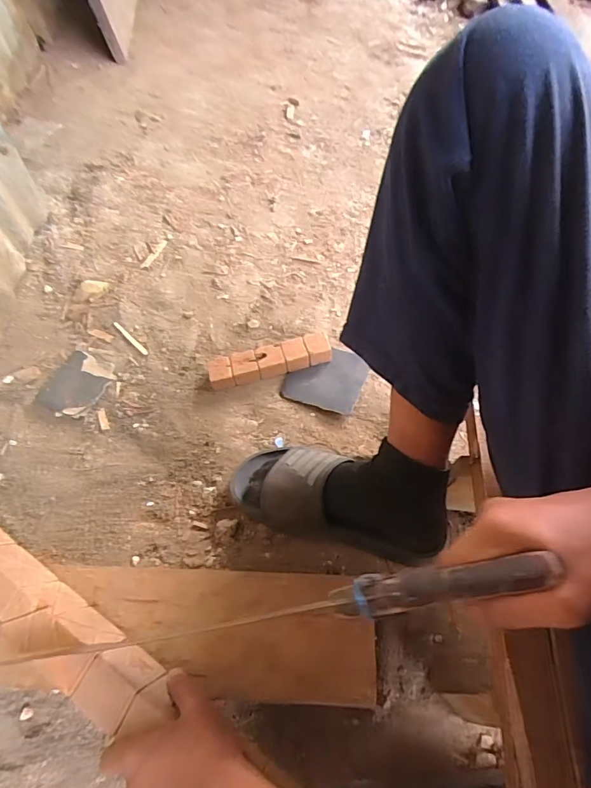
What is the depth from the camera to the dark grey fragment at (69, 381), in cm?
67.0
